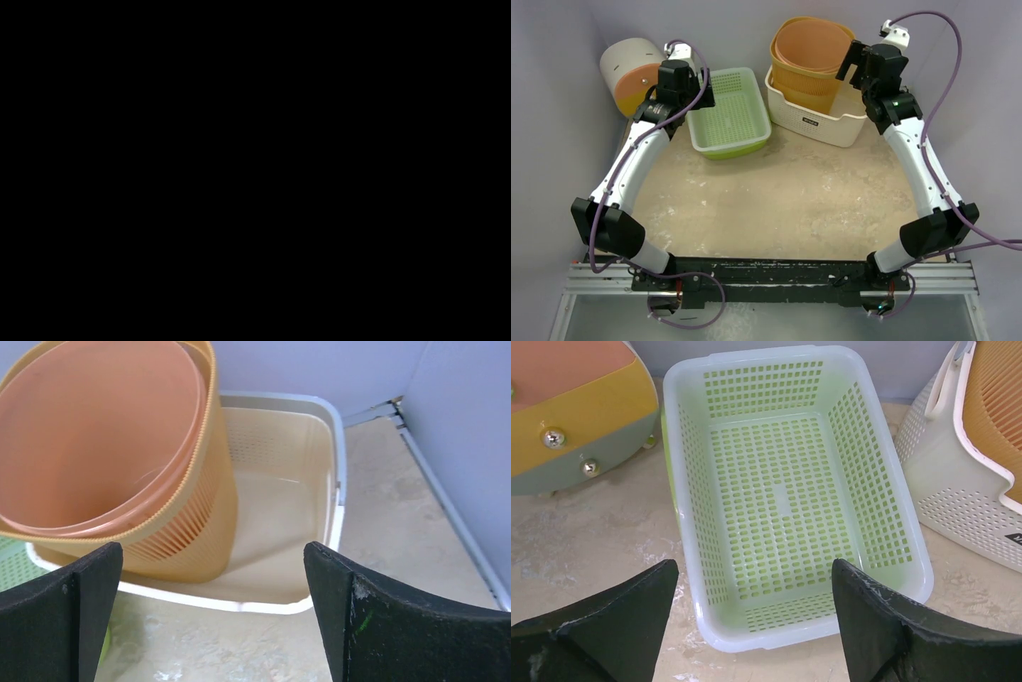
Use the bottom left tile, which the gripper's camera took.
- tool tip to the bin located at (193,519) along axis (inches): 4
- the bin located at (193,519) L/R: left
